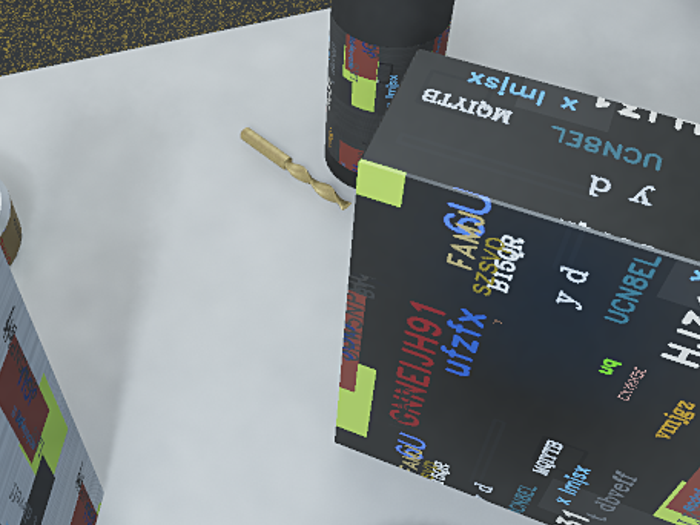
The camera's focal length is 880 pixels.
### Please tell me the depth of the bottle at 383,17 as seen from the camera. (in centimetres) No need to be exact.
45

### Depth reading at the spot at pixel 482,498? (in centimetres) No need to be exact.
43

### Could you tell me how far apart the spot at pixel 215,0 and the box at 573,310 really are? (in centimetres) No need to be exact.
185

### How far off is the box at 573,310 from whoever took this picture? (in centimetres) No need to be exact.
30

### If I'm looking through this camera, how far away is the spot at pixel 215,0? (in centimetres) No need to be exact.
200

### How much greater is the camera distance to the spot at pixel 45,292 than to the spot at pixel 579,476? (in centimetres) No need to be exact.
11

